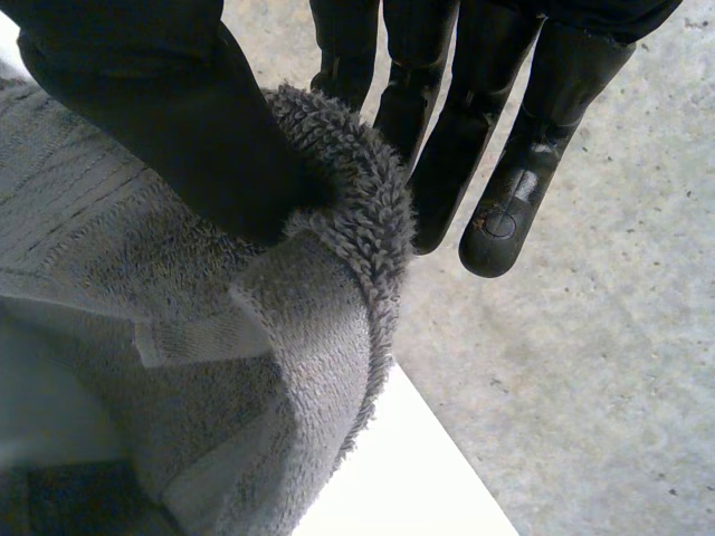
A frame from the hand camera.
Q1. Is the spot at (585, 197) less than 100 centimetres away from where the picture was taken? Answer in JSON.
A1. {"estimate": true}

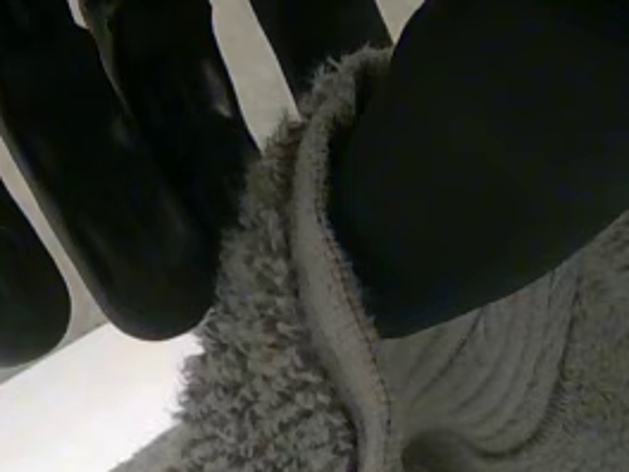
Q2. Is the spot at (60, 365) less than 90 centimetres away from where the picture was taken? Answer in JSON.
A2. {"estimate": true}

